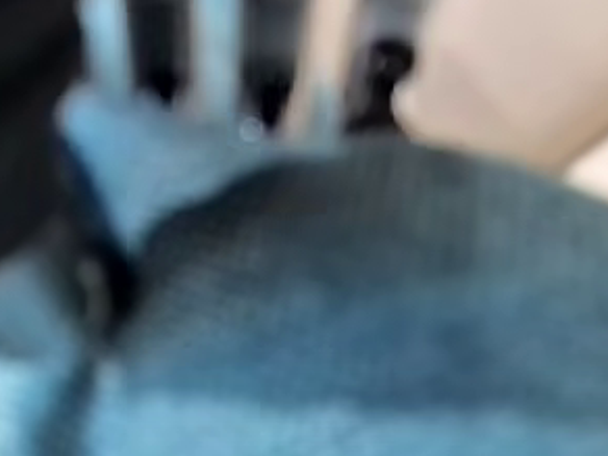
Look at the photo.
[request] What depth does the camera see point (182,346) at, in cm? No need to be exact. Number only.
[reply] 9
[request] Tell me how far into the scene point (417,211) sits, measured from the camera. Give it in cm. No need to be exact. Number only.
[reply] 11
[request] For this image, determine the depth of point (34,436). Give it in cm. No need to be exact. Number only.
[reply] 8
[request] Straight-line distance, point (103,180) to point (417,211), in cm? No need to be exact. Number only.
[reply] 5
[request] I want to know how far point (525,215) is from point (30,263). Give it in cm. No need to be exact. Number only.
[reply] 8
